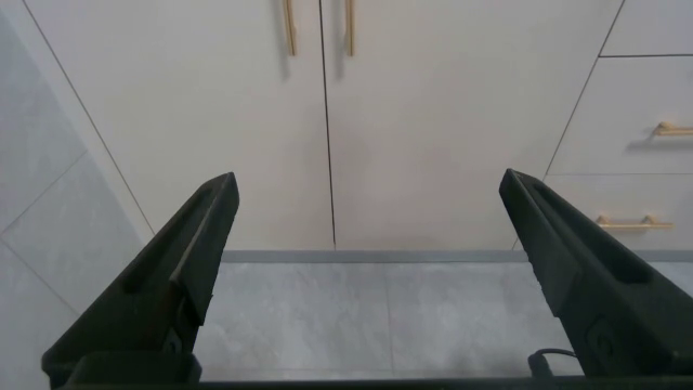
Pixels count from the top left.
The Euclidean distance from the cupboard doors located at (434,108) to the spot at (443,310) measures 52.5 cm.
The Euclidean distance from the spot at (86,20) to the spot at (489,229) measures 82.0 cm.
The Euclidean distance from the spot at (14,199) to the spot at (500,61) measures 80.7 cm.
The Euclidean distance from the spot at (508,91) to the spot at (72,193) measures 81.8 cm.
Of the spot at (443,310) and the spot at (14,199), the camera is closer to the spot at (14,199).
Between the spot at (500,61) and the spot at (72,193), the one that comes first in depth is the spot at (500,61).
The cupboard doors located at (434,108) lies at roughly 56.8 cm from the camera.
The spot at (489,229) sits 77.7 cm from the camera.
